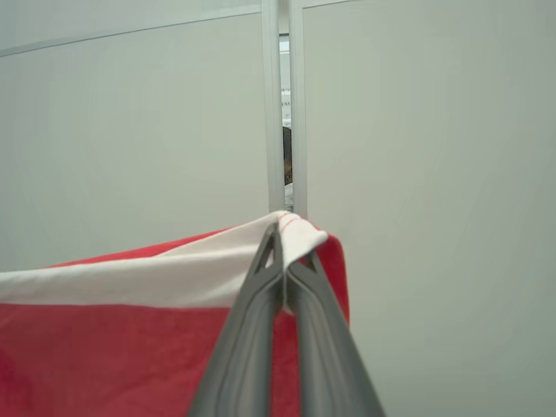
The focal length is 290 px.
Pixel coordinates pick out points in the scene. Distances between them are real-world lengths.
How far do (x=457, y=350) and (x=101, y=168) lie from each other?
0.933 metres

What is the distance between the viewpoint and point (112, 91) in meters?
0.672

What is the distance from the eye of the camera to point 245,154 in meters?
0.661

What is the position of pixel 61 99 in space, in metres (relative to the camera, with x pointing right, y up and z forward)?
(-0.538, 0.270, 0.686)

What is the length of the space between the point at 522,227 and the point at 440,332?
281 millimetres

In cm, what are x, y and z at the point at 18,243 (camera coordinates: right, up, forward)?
(-70.3, -9.5, 74.3)

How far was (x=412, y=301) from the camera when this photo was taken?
2.087 feet

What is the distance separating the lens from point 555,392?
23.23 inches

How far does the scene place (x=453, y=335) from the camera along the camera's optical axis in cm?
62.3

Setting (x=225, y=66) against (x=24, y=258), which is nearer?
(x=225, y=66)

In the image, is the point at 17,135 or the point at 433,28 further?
the point at 17,135

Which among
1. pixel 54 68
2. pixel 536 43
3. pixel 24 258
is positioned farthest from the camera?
pixel 24 258

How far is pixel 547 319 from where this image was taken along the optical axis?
0.587 metres

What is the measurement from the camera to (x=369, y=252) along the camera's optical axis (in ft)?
2.125

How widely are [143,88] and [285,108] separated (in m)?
0.340

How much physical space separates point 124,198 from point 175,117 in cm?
23.8

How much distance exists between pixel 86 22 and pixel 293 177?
2.057 ft

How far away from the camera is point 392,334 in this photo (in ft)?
2.115

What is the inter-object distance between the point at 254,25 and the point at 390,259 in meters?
0.608

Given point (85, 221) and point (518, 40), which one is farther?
point (85, 221)

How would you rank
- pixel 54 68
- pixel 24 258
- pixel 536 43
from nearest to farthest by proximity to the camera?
pixel 536 43 < pixel 54 68 < pixel 24 258

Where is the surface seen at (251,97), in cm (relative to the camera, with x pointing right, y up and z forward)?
(-6.0, 25.4, 64.8)

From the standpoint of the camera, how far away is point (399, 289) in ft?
2.100
